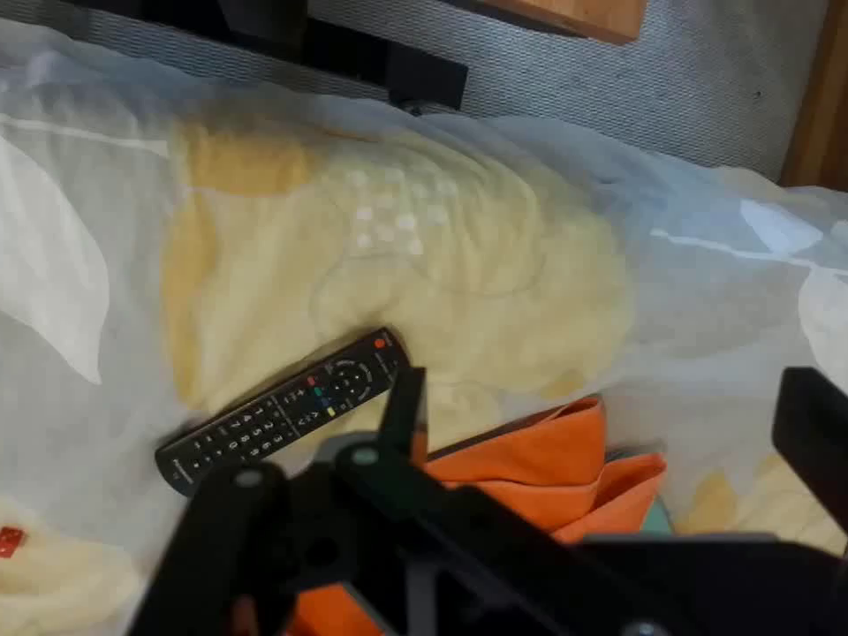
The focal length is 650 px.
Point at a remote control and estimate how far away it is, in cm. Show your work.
Position in the image: (338, 382)
Edge pixels: (163, 477), (403, 348)
Size in the image = √((403 − 163)² + (477 − 348)²) = 272 px
True size ≈ 21.4 cm
Distance from the camera = focal length × true size / size in the image = 650 × 21.4 / 272 = 51.1 cm
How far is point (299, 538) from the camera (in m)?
0.111
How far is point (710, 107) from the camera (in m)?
1.379
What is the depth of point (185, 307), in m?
0.499
